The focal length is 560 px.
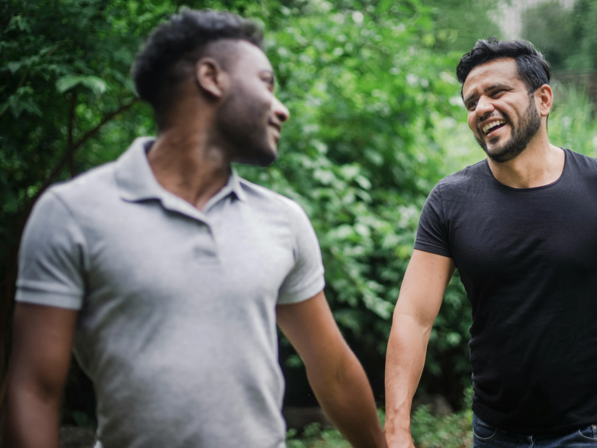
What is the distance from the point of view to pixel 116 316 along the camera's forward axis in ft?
3.91

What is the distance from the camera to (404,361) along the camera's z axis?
208 cm

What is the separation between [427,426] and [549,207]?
3154mm

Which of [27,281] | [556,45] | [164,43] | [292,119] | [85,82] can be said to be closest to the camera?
[27,281]

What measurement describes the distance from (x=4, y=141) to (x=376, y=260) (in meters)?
3.45

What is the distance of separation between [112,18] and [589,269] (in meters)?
3.00

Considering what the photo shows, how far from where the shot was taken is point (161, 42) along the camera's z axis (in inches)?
52.9

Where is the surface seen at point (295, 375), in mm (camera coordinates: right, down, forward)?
(-31, 1515, 5600)

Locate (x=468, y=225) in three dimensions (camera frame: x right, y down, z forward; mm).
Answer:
(660, 6, 2155)

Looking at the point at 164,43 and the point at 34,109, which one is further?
the point at 34,109

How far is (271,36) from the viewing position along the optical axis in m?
4.16

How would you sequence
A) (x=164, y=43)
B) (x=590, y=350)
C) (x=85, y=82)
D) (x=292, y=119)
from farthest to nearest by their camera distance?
(x=292, y=119) > (x=85, y=82) > (x=590, y=350) > (x=164, y=43)

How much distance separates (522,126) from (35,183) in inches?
149

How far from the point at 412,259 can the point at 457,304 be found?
9.31 ft

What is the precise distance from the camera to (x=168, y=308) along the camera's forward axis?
46.7 inches

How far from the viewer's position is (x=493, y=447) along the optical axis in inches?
83.0

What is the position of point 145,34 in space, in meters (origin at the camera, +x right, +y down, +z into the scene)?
(-0.96, -1.19, 3.55)

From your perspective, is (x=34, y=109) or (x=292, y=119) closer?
(x=34, y=109)

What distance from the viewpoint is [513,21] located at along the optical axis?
17.5 meters

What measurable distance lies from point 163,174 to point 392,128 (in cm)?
378

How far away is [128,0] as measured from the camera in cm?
349

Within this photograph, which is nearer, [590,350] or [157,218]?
[157,218]

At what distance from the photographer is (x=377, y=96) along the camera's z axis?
4718 mm
